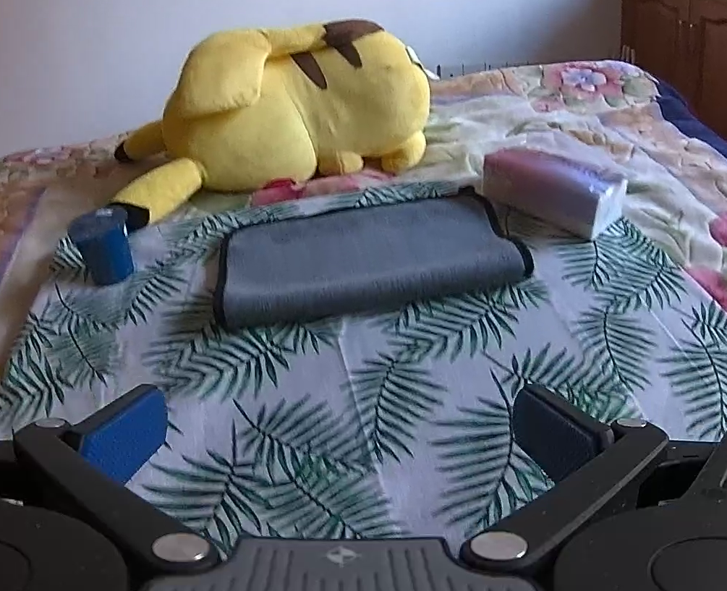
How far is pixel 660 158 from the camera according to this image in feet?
2.455

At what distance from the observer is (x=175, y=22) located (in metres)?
1.453

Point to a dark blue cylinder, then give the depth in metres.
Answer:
[105, 244], 0.502 metres

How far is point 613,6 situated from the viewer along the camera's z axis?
5.311ft

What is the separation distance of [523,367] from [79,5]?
1.679 metres

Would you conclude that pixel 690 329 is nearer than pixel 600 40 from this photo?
Yes

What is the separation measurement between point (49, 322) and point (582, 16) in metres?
1.905

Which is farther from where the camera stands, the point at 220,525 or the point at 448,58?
the point at 448,58

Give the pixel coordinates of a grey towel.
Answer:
(364,262)

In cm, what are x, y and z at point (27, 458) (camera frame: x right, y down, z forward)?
(-5.9, 3.0, 8.0)

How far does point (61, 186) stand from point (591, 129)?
894mm

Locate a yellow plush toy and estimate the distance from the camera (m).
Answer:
(296, 111), 0.691 m

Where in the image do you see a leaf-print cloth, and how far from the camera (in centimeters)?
(310, 415), 38.2 centimeters

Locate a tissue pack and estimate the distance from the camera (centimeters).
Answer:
(556, 190), 54.8 centimeters

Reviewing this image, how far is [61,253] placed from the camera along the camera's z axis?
57.0 cm

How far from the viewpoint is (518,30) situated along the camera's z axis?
5.398 feet

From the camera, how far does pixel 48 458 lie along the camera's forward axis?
0.257 ft

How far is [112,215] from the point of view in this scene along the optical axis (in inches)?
20.57

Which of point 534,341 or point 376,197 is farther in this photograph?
point 376,197

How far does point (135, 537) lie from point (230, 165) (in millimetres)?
663

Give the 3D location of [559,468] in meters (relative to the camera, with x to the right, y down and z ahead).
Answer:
(0.045, 0.040, 0.113)

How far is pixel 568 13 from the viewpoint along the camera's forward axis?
162.5 cm

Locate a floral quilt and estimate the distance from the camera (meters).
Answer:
(701, 168), 0.713 meters
